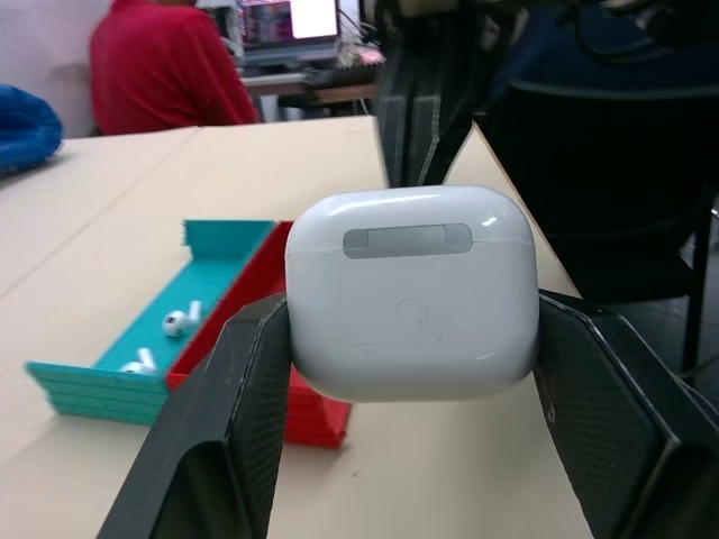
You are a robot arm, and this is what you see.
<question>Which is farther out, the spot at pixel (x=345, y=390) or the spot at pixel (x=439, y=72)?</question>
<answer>The spot at pixel (x=439, y=72)</answer>
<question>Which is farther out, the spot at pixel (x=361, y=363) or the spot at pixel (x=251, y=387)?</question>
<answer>The spot at pixel (x=361, y=363)</answer>
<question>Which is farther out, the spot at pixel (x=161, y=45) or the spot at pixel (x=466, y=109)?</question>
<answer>The spot at pixel (x=161, y=45)</answer>
